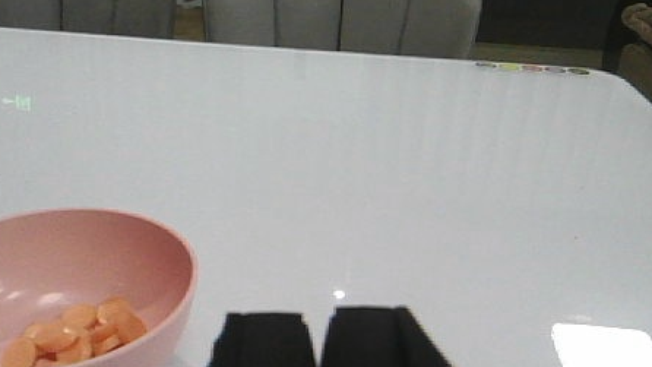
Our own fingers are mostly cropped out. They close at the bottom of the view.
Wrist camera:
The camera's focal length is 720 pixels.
what's the side-to-side gap from the fingers to the ham at (73, 335)
(in centimeters) Roughly is fine. 12 cm left
How far is the bowl at (44, 318) beyond where the jaws currently end, along the gripper axis? (in centimeters) Roughly is fine. 23 cm
left or right of the jaws: the bowl at (44, 318) left
how far in front of the tool tip is the ham at (73, 335), along the approach
(in centimeters) Roughly is fine. 21 cm
